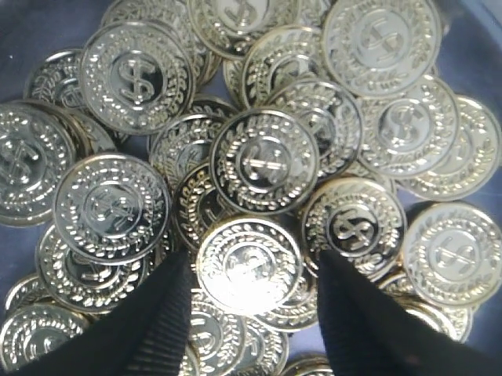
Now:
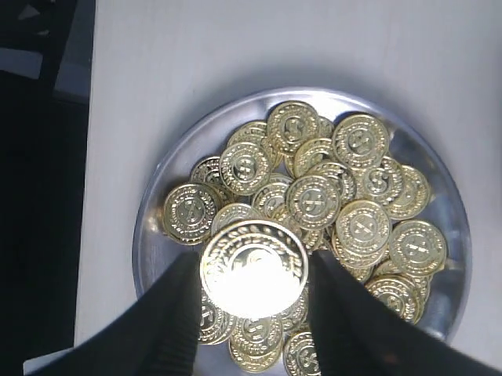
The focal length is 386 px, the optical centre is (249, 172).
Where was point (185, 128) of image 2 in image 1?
out of view
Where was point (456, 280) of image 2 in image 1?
out of view
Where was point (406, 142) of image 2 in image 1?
[474, 49]
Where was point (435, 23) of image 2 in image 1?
out of view
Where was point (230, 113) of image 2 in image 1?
out of view
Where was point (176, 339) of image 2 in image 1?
on the gripper
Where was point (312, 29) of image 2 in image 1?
out of view
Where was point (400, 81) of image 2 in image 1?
out of view
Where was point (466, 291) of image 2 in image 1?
out of view
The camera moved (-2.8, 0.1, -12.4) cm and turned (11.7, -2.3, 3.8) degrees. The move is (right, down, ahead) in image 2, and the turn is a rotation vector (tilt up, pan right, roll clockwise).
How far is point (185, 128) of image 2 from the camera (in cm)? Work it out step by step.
Same point in image 1: out of view, so can't triangulate
Depth ≈ 25.5 cm
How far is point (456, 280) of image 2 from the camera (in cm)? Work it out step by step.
Same point in image 1: out of view, so can't triangulate
Depth ≈ 23.8 cm
